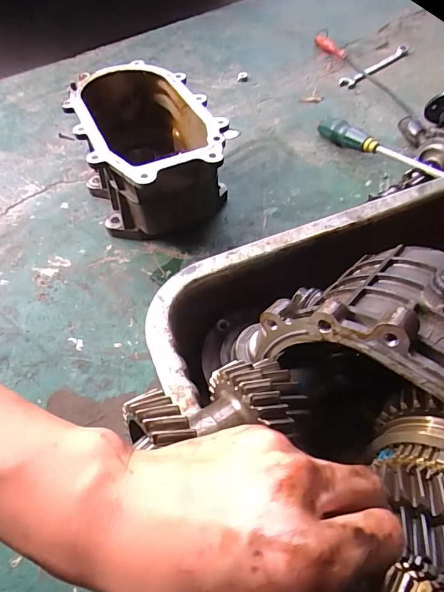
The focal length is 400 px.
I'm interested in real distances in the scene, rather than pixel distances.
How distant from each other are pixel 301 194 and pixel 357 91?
0.360m

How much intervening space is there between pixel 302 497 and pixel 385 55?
1.027 m

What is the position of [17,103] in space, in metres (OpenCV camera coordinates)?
(-0.394, -0.372, 0.766)

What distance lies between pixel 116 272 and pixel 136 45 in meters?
0.696

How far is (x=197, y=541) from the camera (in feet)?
0.452

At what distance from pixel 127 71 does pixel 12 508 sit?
59.7cm

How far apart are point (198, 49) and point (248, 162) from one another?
1.599 ft

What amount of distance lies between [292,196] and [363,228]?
20.0 centimetres

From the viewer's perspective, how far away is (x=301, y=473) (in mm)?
143

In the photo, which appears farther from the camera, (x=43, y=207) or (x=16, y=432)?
(x=43, y=207)

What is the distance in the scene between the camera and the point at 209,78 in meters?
0.822

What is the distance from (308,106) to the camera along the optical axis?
0.756m

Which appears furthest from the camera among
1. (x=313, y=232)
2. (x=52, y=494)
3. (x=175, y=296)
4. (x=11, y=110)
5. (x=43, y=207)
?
(x=11, y=110)

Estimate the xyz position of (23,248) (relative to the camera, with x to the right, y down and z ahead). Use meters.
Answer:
(-0.267, -0.064, 0.534)

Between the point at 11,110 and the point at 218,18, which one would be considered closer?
the point at 11,110

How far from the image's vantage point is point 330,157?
0.657 metres

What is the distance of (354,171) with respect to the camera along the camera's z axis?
2.056ft

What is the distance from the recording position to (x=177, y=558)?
13.8 centimetres

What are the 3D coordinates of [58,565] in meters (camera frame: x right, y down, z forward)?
(-0.060, 0.099, 0.146)

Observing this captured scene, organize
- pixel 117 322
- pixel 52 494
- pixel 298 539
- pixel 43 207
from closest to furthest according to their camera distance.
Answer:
1. pixel 298 539
2. pixel 52 494
3. pixel 117 322
4. pixel 43 207

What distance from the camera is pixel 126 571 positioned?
0.463 ft

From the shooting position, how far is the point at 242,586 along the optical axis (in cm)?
12.9

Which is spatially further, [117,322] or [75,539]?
[117,322]
